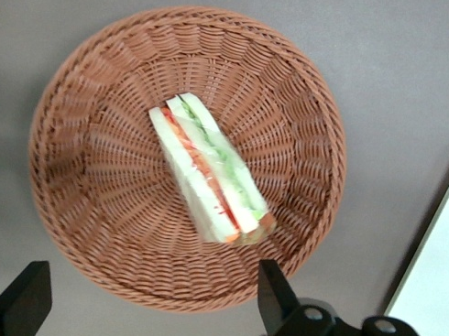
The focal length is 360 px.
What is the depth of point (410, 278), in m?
0.414
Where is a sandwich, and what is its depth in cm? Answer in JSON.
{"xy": [210, 170], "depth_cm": 28.3}
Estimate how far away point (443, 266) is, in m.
0.420
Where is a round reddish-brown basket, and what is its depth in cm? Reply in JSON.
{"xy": [87, 198], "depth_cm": 36.9}
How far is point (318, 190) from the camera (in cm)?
34.8
